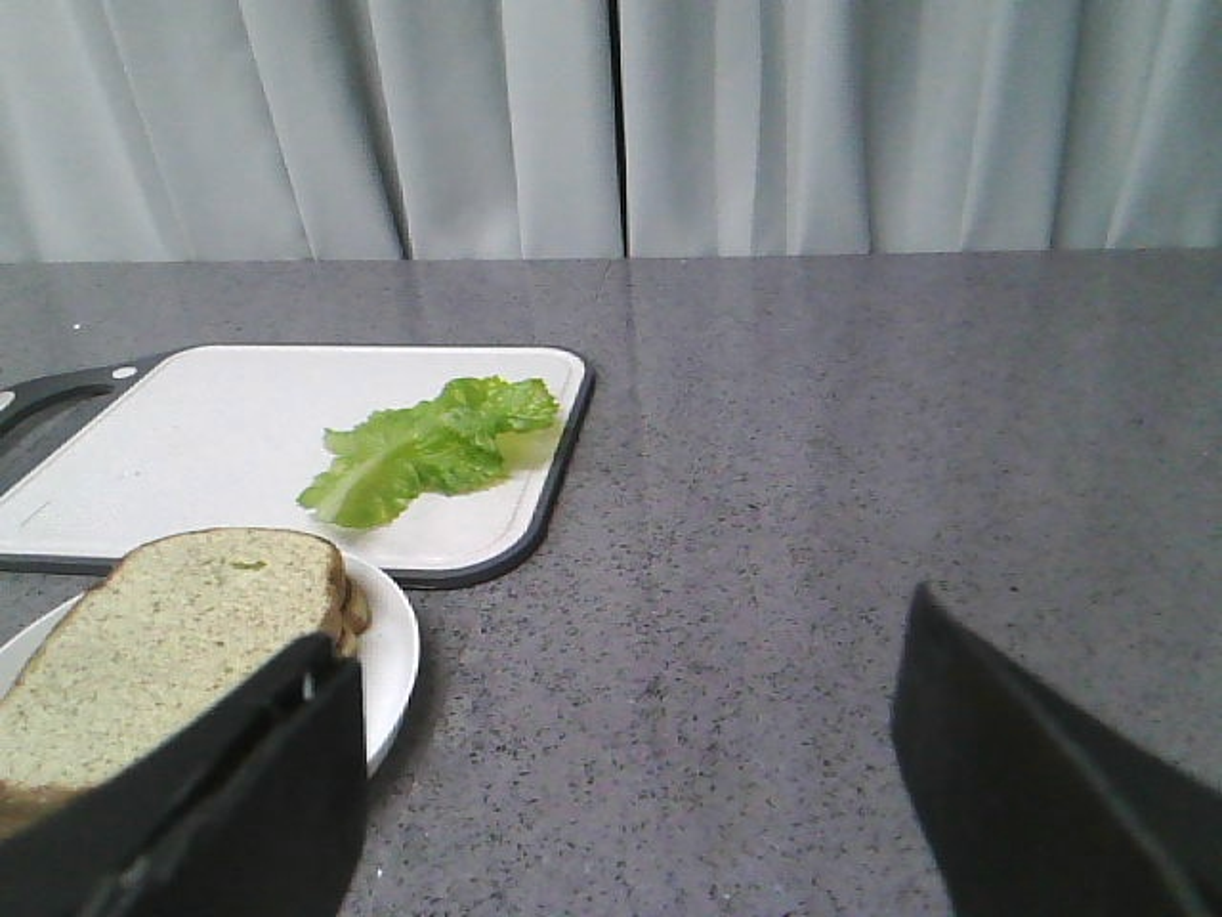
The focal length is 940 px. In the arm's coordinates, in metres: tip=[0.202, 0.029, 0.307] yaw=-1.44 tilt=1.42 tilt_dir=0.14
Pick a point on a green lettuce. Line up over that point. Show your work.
Green lettuce: pixel (434, 447)
Going straight down, the gripper lands: below the picture
Gap right in the picture ≈ -0.115 m
Gap up in the picture ≈ 0.356 m
Picture right, in the arm's axes = (cos(yaw), sin(yaw)) = (cos(-1.44), sin(-1.44)) = (0.130, -0.991)
Picture up, in the arm's axes = (-sin(yaw), cos(yaw)) = (0.991, 0.130)
Move = gap right * picture right + gap up * picture up = -0.115 * (0.130, -0.991) + 0.356 * (0.991, 0.130) = (0.338, 0.160) m
New position = tip + move = (0.202, 0.029) + (0.338, 0.160) = (0.540, 0.189) m
Length of the move = sqrt(0.338^2 + 0.160^2) = 0.374 m
Already lined up (within 0.02 m)? 0.374 >= 0.02, so no
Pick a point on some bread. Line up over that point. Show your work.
Bread: pixel (197, 606)
Going straight down, the gripper lands: below the picture
Gap right in the picture ≈ -0.183 m
Gap up in the picture ≈ 0.211 m
Picture right, in the arm's axes = (cos(yaw), sin(yaw)) = (cos(-1.44), sin(-1.44)) = (0.130, -0.991)
Picture up, in the arm's axes = (-sin(yaw), cos(yaw)) = (0.991, 0.130)
Move = gap right * picture right + gap up * picture up = -0.183 * (0.130, -0.991) + 0.211 * (0.991, 0.130) = (0.185, 0.209) m
New position = tip + move = (0.202, 0.029) + (0.185, 0.209) = (0.387, 0.238) m
Length of the move = sqrt(0.185^2 + 0.209^2) = 0.279 m
Already lined up (within 0.02 m)? 0.279 >= 0.02, so no
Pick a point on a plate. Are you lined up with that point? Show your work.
Plate: pixel (388, 654)
Going straight down, the gripper lands: below the picture
Gap right in the picture ≈ -0.111 m
Gap up in the picture ≈ 0.207 m
Picture right, in the arm's axes = (cos(yaw), sin(yaw)) = (cos(-1.44), sin(-1.44)) = (0.130, -0.991)
Picture up, in the arm's axes = (-sin(yaw), cos(yaw)) = (0.991, 0.130)
Move = gap right * picture right + gap up * picture up = -0.111 * (0.130, -0.991) + 0.207 * (0.991, 0.130) = (0.191, 0.137) m
New position = tip + move = (0.202, 0.029) + (0.191, 0.137) = (0.393, 0.166) m
Length of the move = sqrt(0.191^2 + 0.137^2) = 0.235 m
Lined up (within 0.02 m)? 0.235 >= 0.02, so no
